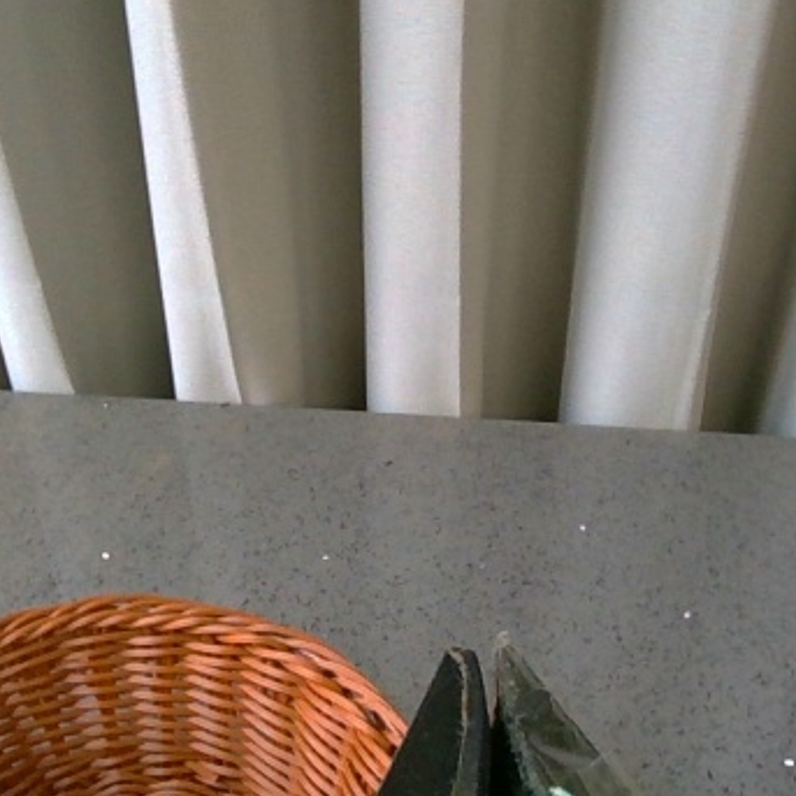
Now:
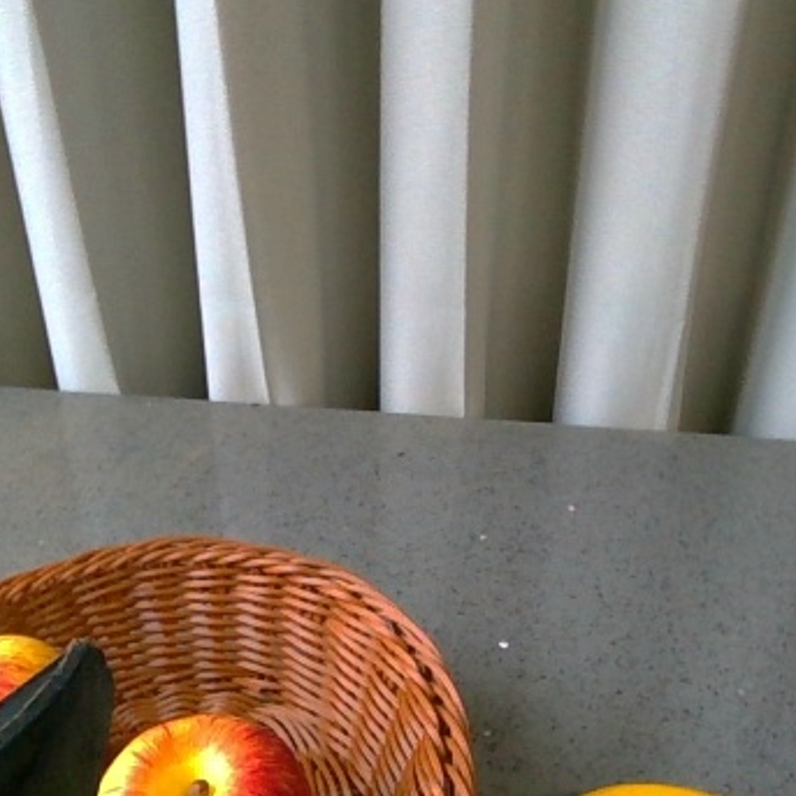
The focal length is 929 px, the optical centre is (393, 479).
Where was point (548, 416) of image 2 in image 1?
[555, 414]
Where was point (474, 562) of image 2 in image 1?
[473, 598]
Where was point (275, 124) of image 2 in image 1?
[236, 85]
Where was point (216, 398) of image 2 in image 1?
[183, 396]
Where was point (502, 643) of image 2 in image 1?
hidden
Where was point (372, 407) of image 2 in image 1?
[357, 405]
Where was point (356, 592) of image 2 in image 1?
[328, 671]
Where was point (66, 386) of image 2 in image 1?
[16, 383]
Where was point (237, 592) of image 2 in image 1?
[188, 664]
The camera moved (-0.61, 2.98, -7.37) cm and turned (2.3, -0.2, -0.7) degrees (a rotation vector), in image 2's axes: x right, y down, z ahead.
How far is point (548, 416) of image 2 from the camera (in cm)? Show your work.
Match in image 1: (555, 414)
Lens distortion: small
Without the rotation = (555, 414) rotated by (-2.3, 0.2, 0.7) degrees = (559, 453)
Disparity in y = 453 - 416 = 37 px
Pixels from centre = 453 - 479 = -26 px
Depth = (focal length * move down - pixels from centre * move ahead) / disparity = (929 * 2.98 - (-26) * (-7.37)) / 37 = (2768.42 - 191.62) / 37 = 2576.8 / 37 = 69.6 cm
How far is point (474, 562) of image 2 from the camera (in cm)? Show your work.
Match in image 1: (473, 598)
Lens distortion: small
Without the rotation = (473, 598) rotated by (-2.3, 0.2, 0.7) degrees = (475, 637)
Disparity in y = 637 - 562 = 75 px
Pixels from centre = 637 - 479 = 158 px
Depth = (focal length * move down - pixels from centre * move ahead) / disparity = (929 * 2.98 - 158 * (-7.37)) / 75 = (2768.42 - (-1164.46)) / 75 = 3932.88 / 75 = 52.4 cm
